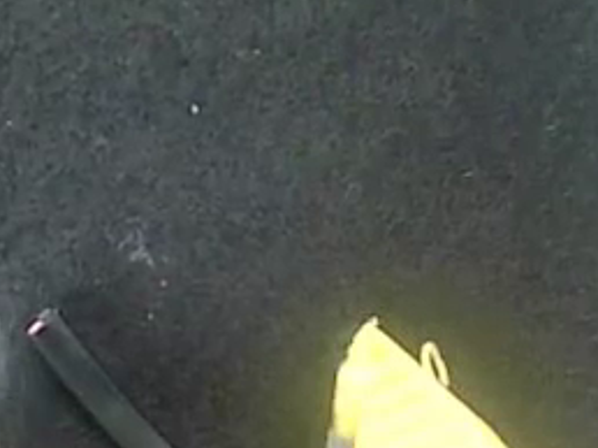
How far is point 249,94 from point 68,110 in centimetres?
2.4

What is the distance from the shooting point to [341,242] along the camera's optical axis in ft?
0.47

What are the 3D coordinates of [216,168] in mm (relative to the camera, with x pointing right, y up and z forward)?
(-11, 7, 137)

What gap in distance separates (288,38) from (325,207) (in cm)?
2.3

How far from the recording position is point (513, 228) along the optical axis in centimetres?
15.1

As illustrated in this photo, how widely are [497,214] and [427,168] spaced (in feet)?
0.04

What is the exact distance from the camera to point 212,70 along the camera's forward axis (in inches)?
5.34

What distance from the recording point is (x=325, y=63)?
0.460 ft

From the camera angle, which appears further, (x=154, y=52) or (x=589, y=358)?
(x=589, y=358)

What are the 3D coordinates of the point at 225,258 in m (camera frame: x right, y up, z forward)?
(-0.009, -0.005, 0.139)

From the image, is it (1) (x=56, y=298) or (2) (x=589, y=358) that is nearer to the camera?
(1) (x=56, y=298)

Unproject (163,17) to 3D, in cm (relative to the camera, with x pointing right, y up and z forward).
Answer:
(-1.7, 2.6, 13.3)

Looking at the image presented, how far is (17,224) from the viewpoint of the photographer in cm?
13.0

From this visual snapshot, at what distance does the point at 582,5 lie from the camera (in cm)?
15.0

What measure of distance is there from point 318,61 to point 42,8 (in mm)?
36

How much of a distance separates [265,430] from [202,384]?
11 mm

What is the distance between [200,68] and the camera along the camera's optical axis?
0.443 ft

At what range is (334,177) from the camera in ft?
0.47

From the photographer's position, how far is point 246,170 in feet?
0.46
